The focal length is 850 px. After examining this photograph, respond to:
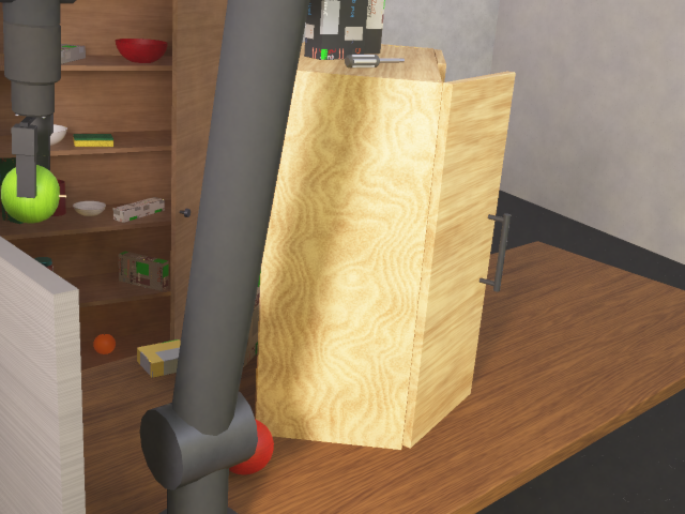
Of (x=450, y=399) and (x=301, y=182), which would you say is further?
(x=450, y=399)

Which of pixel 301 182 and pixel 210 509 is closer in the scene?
pixel 210 509

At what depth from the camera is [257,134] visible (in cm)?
77.7

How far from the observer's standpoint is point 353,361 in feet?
4.097

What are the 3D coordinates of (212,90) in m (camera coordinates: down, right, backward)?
(-0.500, -0.391, -2.554)

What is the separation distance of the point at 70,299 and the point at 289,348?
62.6 cm

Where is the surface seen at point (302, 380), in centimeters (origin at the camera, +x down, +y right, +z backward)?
(18.4, -6.0, -126.6)

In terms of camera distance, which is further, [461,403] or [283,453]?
[461,403]

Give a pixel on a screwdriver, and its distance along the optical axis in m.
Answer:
(368, 61), 1.187 m

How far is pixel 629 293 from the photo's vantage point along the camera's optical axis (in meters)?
2.002

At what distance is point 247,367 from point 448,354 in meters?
0.378

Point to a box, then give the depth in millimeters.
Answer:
[160, 358], 1456 millimeters

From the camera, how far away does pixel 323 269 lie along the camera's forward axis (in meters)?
1.205

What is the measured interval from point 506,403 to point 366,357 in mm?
340

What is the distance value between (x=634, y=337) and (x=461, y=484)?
712 millimetres

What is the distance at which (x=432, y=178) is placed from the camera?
45.61 inches

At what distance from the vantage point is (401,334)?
1.229 metres

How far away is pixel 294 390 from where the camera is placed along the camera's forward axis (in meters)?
1.272

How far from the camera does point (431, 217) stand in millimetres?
1175
